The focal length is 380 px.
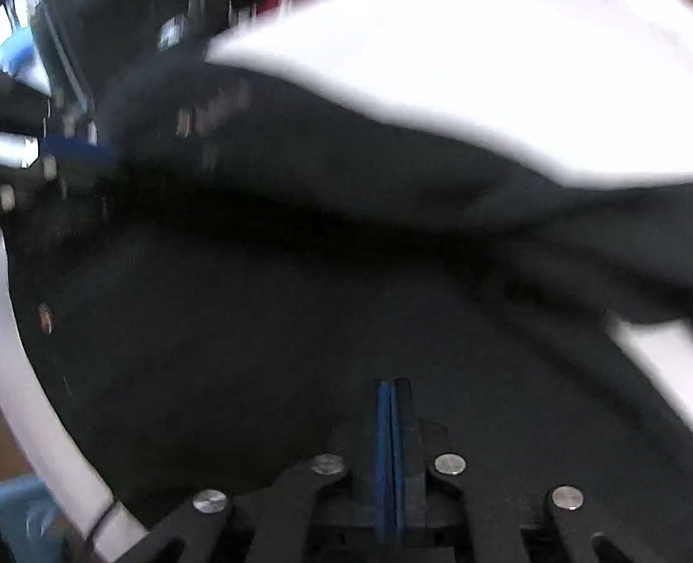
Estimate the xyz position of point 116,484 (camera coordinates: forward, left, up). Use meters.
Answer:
(0.176, 0.140, -0.117)

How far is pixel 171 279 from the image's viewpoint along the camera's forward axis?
0.241 meters

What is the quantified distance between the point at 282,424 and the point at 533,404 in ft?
0.442

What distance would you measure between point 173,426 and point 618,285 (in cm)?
29.0

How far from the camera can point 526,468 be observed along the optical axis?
0.528ft

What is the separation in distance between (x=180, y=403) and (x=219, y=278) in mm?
84

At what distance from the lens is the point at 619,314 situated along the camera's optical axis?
0.202 metres

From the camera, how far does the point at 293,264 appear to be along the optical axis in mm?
247

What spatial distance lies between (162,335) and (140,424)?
0.058 metres

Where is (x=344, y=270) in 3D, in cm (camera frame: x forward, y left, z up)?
(24.0, 0.2, 0.7)

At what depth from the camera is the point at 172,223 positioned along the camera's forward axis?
25.3cm

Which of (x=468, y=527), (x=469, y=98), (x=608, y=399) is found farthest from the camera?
(x=469, y=98)

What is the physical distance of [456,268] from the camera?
0.235 metres

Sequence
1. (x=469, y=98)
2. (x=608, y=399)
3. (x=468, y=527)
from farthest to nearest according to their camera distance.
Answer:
(x=469, y=98)
(x=608, y=399)
(x=468, y=527)

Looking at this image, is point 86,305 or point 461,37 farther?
point 461,37

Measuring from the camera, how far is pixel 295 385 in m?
0.207

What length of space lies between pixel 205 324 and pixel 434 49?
38.7cm

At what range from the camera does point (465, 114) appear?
1.087ft

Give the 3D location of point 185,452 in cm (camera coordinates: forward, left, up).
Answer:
(18.9, 9.2, -9.4)

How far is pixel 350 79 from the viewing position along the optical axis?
34.7 cm

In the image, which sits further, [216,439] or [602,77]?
[602,77]

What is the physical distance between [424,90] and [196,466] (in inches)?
14.43

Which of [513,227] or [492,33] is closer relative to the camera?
[513,227]
